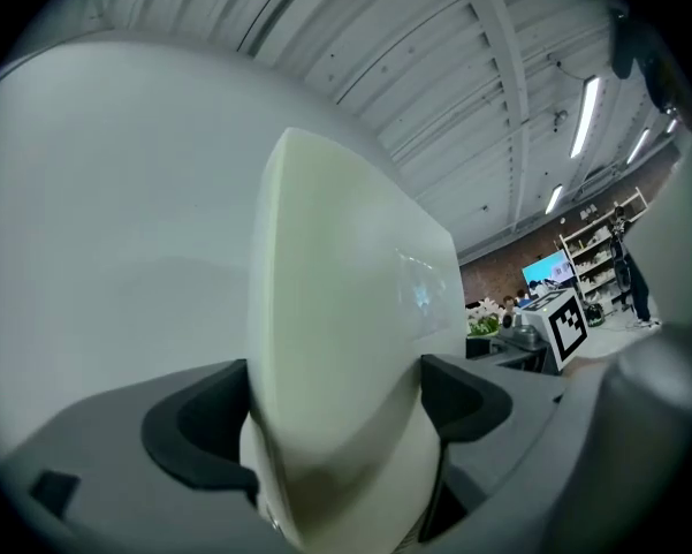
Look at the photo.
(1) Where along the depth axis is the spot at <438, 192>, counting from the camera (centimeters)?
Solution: From the lens, the spot at <438, 192> is about 216.5 centimeters away.
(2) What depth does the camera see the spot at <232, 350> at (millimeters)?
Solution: In camera coordinates, the spot at <232, 350> has a depth of 153 millimeters.
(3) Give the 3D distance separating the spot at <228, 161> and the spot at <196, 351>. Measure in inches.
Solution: The spot at <196, 351> lies at a distance from the spot at <228, 161> of about 11.2 inches.
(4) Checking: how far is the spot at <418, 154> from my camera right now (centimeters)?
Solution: The spot at <418, 154> appears at a camera distance of 151.5 centimeters.
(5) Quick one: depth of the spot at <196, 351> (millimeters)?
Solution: From the viewpoint of this photo, the spot at <196, 351> is 129 millimeters away.
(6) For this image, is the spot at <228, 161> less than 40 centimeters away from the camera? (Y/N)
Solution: Y
